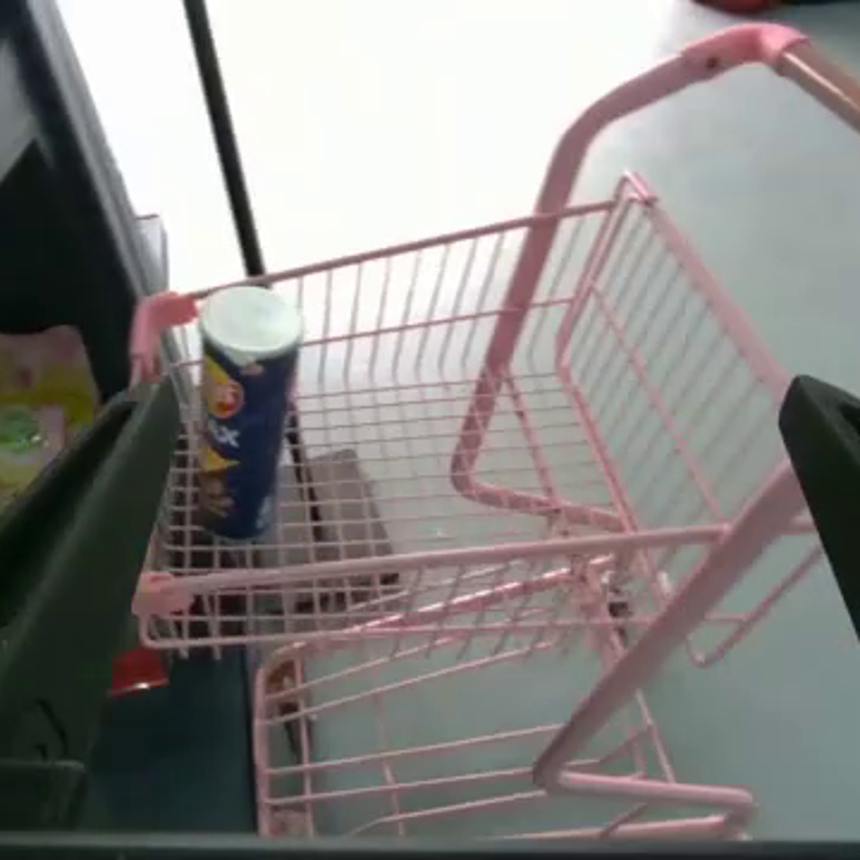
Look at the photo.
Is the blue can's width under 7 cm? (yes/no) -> Yes.
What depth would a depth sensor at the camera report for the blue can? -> 53.2 cm.
